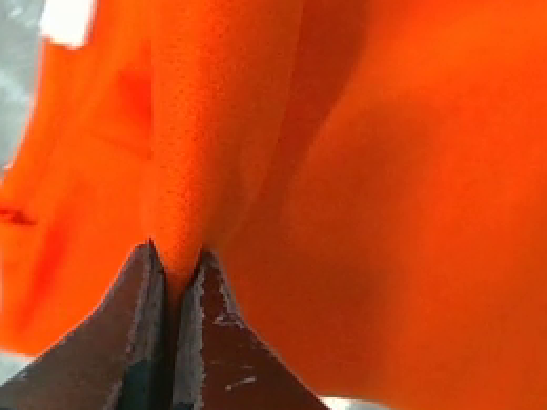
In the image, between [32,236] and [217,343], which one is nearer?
[217,343]

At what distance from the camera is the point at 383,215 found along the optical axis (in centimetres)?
24.1

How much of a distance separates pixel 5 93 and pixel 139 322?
0.24 metres

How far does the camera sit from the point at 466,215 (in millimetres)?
247

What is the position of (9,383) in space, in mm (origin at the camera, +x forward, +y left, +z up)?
(87, 28, -19)

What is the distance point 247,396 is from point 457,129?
180 mm

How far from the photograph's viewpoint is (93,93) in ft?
0.97

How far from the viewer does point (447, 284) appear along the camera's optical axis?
0.24m

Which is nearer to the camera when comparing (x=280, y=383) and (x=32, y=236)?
(x=280, y=383)

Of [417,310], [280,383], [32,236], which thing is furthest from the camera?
[32,236]

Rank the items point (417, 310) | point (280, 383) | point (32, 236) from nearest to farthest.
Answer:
point (280, 383), point (417, 310), point (32, 236)

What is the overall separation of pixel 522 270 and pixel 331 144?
0.07m

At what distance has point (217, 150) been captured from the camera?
0.14m

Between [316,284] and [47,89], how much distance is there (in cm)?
13.9

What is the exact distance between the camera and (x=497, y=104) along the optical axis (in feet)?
0.82

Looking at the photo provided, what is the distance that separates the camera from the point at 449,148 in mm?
248

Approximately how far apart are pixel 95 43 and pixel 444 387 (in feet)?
0.56

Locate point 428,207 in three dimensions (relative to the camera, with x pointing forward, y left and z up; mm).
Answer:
(244, -45, 0)

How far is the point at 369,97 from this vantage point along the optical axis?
0.808 ft

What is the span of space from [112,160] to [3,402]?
217 mm

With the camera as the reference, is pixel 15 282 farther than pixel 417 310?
Yes

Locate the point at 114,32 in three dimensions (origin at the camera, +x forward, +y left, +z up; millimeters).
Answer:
(299, 59, 64)

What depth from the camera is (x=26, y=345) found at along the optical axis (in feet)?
0.96
